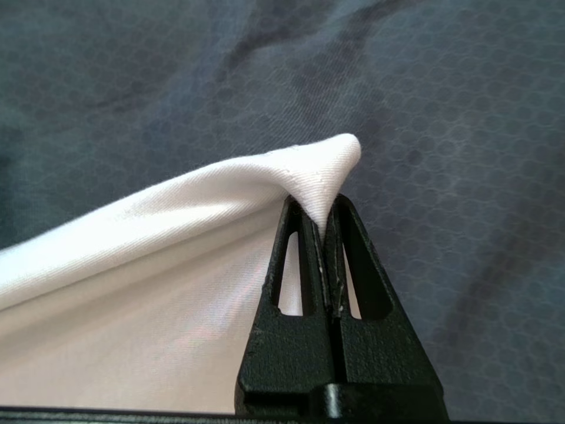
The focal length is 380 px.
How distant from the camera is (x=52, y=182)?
0.183 metres

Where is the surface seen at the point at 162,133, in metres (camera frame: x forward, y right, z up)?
(0.178, -0.056, 0.037)

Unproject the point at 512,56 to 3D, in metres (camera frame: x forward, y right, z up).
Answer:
(0.166, 0.102, 0.069)

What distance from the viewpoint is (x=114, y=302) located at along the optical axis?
15.5cm

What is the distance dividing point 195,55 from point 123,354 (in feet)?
0.450

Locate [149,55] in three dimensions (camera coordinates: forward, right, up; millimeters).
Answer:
(181, -64, 75)

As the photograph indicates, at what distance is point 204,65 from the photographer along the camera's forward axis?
179 mm

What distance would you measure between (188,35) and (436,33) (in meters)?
0.116

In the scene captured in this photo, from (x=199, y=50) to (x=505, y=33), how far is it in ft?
0.459

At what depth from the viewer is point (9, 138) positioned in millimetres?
186

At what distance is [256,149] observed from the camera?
176mm

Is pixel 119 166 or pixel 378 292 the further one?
pixel 119 166

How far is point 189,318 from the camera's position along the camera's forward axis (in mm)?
155

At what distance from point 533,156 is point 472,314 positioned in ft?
0.238

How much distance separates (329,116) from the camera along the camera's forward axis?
0.172 m

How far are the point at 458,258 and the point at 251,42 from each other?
0.442ft

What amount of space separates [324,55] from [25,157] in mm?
153

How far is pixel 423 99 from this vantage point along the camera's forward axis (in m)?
0.170

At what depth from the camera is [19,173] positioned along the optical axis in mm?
185

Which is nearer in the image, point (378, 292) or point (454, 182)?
point (378, 292)
